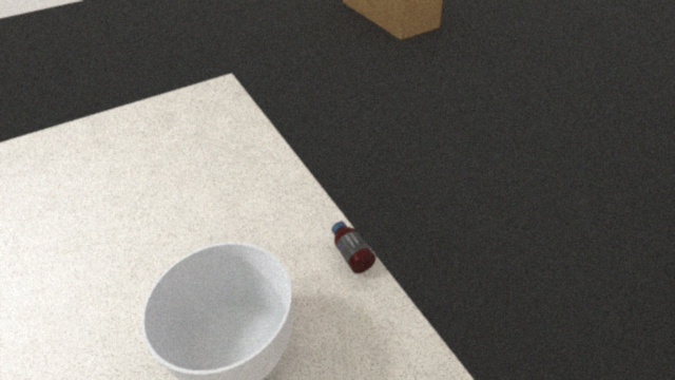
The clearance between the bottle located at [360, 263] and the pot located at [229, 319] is 13.5 cm.
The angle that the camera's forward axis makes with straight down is 46 deg.
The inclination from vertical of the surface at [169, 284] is 4 deg.
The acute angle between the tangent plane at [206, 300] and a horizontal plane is 71 deg.
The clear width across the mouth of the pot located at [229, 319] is 20.0 cm.
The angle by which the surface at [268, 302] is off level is 68 deg.
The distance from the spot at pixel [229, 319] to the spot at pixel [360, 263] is 24.2 cm.
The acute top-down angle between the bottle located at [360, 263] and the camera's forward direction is 25 deg.
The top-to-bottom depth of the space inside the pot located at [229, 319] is 12.9 cm.
